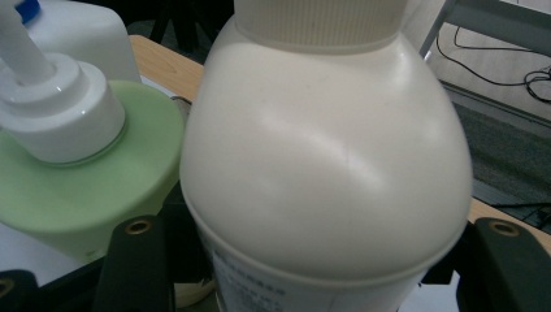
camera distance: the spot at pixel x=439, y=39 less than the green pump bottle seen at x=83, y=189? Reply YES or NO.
NO
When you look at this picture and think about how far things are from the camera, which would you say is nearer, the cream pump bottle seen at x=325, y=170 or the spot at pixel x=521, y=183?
cream pump bottle seen at x=325, y=170
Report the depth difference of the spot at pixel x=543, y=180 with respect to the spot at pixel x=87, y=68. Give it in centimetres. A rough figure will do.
102
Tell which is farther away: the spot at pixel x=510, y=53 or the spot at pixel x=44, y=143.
spot at pixel x=510, y=53
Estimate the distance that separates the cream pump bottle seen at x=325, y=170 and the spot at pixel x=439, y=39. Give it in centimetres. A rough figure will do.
200
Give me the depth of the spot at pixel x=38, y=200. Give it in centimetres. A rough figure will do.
10
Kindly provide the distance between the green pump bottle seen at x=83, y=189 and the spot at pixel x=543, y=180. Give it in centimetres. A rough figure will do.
154
